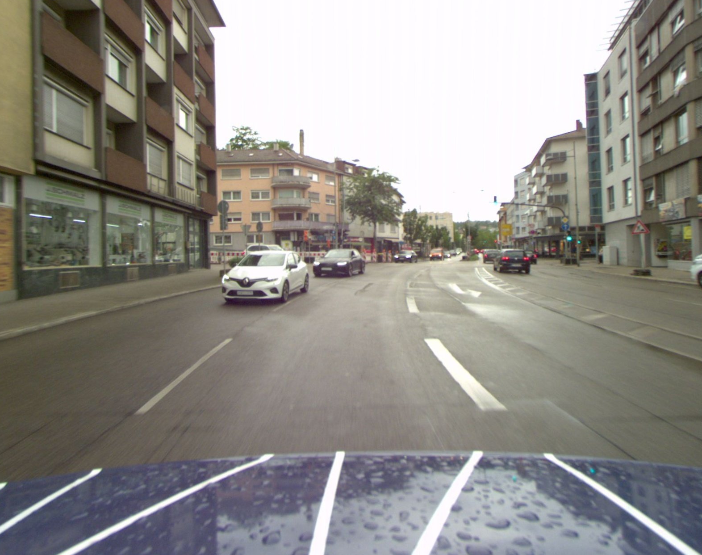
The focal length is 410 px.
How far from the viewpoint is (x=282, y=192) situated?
5047 cm

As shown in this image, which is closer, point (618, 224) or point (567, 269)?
point (567, 269)

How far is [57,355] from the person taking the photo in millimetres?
6430

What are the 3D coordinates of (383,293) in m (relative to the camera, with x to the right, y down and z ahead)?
(1.09, 0.52, 13.99)

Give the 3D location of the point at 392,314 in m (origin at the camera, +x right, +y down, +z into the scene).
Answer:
(0.96, 0.86, 9.81)

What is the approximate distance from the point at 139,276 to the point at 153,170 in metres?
4.95

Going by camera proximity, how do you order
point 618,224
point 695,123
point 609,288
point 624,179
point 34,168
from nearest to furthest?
point 34,168
point 609,288
point 695,123
point 624,179
point 618,224

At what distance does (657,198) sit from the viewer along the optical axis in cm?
2453

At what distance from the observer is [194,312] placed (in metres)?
10.3

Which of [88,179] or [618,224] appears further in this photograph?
[618,224]

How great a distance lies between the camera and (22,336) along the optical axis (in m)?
7.26

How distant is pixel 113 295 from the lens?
42.4ft

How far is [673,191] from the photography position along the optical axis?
74.8ft

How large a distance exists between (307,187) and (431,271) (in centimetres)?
2976

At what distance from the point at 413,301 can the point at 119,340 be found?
300 inches

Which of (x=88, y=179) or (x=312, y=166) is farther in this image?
(x=312, y=166)

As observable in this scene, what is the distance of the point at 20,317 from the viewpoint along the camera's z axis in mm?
9009

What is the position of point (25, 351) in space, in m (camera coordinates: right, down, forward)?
(-5.36, 1.19, 6.63)

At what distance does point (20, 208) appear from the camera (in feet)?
34.7

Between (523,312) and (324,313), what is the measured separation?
189 inches

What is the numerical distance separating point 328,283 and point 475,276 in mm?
8318

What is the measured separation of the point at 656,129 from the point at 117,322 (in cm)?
2960

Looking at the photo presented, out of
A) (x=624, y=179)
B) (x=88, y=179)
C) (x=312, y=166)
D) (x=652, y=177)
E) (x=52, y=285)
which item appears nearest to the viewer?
(x=52, y=285)
